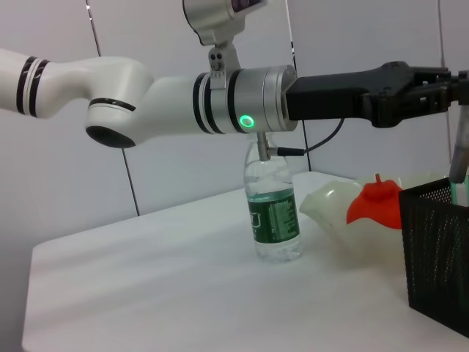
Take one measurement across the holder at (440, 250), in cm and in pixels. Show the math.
True span ≈ 11.9 cm
Opposite edges: (434, 181), (434, 319)
Span in the image = 319 - 181 = 138 px
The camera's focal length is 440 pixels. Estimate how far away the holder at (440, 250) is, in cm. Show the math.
Distance = focal length × true span / span in the image = 440 × 11.9 / 138 = 37.9 cm
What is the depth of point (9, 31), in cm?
76.6
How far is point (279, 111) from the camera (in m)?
0.39
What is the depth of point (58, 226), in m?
0.84
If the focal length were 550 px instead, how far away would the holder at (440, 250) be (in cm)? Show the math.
Distance = focal length × true span / span in the image = 550 × 11.9 / 138 = 47.4 cm
